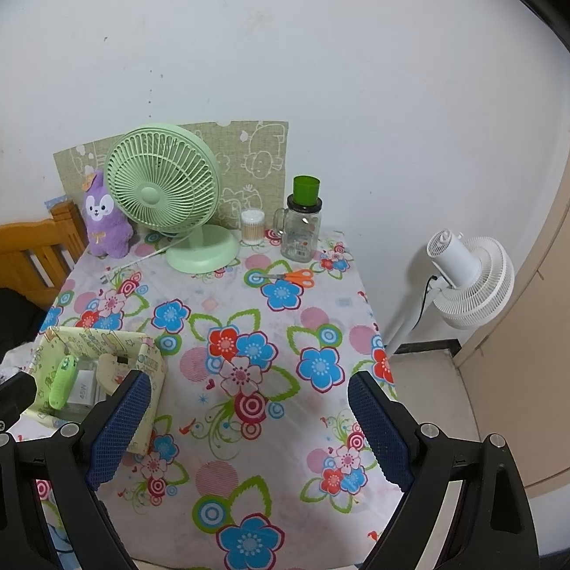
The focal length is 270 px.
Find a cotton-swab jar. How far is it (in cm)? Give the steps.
Position in the image: (251, 218)
Endpoints: (252, 208), (252, 244)
Span in pixels = 244 - 208 = 36 px
Real span ≈ 8.7 cm
Distance = focal length · real span / span in pixels = 270 · 8.7 / 36 = 65.2 cm
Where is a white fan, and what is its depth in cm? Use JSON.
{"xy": [473, 287], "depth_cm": 53.3}
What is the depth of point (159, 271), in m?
0.586
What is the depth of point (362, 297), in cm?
52.2
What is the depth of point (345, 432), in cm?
34.3
